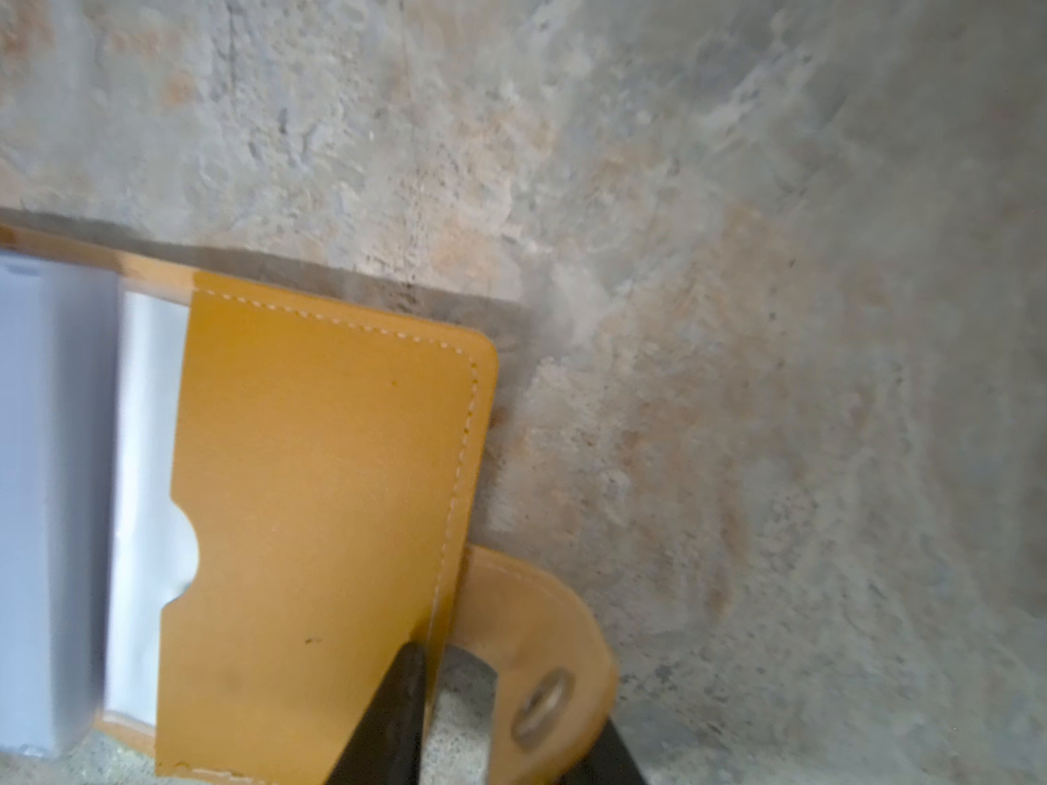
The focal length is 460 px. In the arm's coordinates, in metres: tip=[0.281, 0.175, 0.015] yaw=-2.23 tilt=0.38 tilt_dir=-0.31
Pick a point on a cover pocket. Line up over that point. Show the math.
Cover pocket: pixel (304, 496)
Where the gripper would land: (472, 657)
Offset right in the picture ~ -0.031 m
Offset up in the picture ~ 0.035 m
Picture right, in the arm's axes = (cos(yaw), sin(yaw)) = (cos(-2.23), sin(-2.23)) = (-0.612, -0.790)
Picture up, in the arm's axes = (-sin(yaw), cos(yaw)) = (0.790, -0.612)
Move = offset right * picture right + offset up * picture up = -0.031 * (-0.612, -0.790) + 0.035 * (0.790, -0.612) = (0.047, 0.003) m
Target = tip + move = (0.281, 0.175) + (0.047, 0.003) = (0.328, 0.178) m
Length of the move = sqrt(0.047**2 + 0.003**2) = 0.047 m
Lined up before the move (within 0.02 m)? 0.047 >= 0.02, so no
